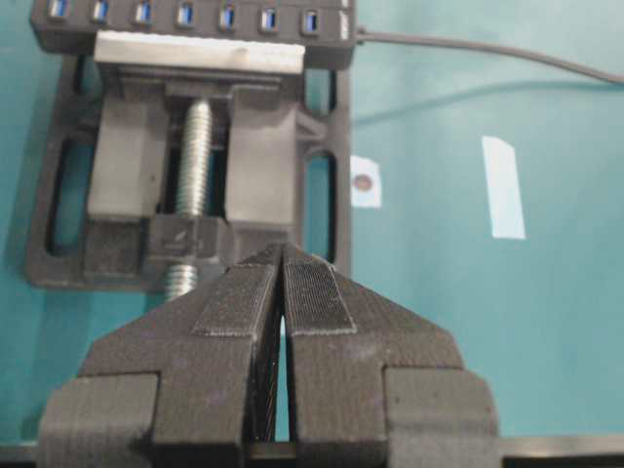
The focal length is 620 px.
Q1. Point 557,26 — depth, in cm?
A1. 38.5 cm.

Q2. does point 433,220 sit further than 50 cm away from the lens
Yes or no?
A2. No.

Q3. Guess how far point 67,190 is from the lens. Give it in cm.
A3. 31.7 cm.

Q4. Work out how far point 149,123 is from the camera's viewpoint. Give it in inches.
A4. 12.0 in.

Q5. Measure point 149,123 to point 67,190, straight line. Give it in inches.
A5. 2.2 in.

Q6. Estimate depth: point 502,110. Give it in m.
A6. 0.358 m.

